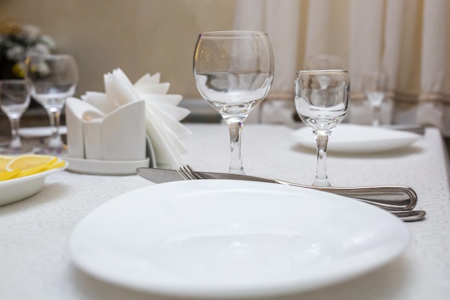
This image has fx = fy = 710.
how much further back is the empty wine glass seen at (x=233, y=78) compared to the point at (x=320, y=242)
Measure in centimetres. Number only.
17

Find the real distance, not the image one, between the empty wine glass seen at (x=233, y=78) and the small liqueur glass seen at (x=322, y=108). Measure in centimetres. Number only.
11

Okay, the point at (x=351, y=215) versus the small liqueur glass seen at (x=322, y=108): which one's closer to the camera?
point at (x=351, y=215)

Which is more close to camera, the point at (x=287, y=246) or the point at (x=221, y=68)?
point at (x=287, y=246)

